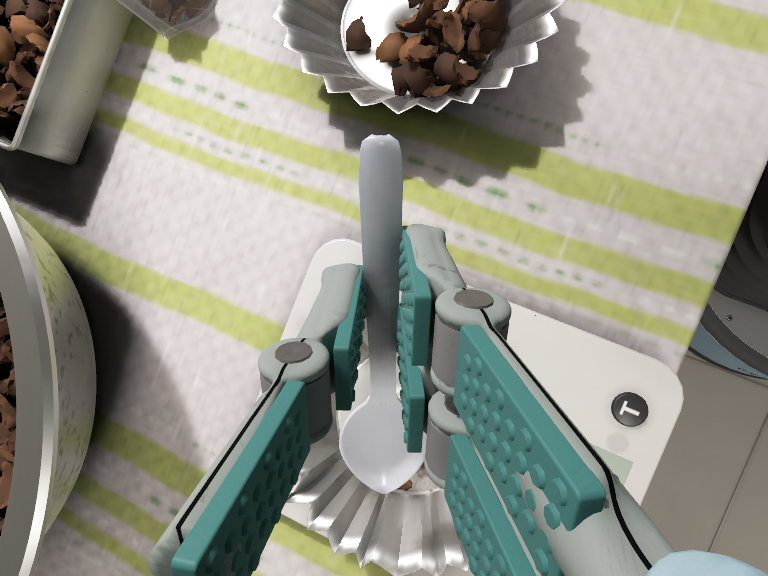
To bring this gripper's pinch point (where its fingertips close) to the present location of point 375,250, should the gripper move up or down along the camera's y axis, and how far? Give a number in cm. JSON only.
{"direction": "up", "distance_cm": 1.9}

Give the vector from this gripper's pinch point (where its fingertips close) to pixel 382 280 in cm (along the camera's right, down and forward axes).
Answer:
(0.0, -1.0, 0.9)

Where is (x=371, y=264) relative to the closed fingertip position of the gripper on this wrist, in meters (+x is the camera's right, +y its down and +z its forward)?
(-0.003, -0.015, 0.006)

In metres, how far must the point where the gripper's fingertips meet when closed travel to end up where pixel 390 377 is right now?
0.038

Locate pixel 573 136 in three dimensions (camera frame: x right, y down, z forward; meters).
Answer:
(0.112, -0.090, 0.268)

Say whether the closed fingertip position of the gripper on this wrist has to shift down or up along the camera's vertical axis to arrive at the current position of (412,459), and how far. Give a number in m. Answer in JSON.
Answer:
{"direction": "down", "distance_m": 0.064}

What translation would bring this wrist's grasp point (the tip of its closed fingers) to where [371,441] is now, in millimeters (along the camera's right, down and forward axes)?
(-5, 57, 60)

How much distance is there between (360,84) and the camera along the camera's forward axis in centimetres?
28.1

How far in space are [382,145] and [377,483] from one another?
145mm

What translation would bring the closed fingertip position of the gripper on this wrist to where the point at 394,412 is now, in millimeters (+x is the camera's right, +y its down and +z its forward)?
(5, 41, 48)

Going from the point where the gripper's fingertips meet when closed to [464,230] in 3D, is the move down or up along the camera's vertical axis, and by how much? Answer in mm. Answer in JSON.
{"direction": "up", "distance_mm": 43}

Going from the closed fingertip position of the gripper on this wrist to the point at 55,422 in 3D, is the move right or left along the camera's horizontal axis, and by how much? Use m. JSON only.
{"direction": "left", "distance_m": 0.152}

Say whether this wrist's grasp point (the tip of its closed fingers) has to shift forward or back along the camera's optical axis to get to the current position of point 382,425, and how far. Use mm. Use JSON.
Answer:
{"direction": "forward", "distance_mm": 56}

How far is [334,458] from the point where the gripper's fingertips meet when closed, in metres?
0.159

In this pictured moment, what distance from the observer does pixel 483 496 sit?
0.080m

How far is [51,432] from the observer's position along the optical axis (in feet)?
0.683

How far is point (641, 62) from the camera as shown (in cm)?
26.3

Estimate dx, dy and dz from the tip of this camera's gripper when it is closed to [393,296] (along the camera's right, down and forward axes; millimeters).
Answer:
(4, -5, 12)
